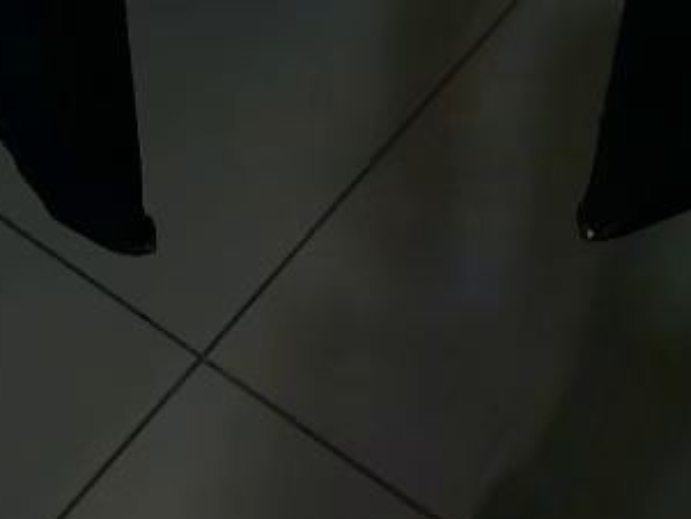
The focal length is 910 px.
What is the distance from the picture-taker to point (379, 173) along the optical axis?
0.69 metres

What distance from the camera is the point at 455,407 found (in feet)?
1.99

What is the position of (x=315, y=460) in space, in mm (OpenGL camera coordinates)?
(-20, -134, -599)

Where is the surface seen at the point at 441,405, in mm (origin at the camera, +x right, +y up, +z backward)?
(64, -98, -609)

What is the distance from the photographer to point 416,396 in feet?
2.01

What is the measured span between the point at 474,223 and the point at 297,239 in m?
0.13

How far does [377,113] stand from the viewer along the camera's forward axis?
71.9 cm

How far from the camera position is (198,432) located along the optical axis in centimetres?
60.8

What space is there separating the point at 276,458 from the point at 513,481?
156 mm

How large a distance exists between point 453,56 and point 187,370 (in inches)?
12.88

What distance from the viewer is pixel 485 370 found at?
620 mm

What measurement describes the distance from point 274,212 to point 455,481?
9.39 inches

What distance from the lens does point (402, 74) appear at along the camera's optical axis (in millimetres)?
735

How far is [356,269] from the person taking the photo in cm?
65.6

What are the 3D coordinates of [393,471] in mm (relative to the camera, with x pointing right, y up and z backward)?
(31, -139, -589)

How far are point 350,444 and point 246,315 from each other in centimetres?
11.8

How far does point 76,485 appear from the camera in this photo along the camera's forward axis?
1.939 feet

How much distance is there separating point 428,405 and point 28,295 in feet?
0.99
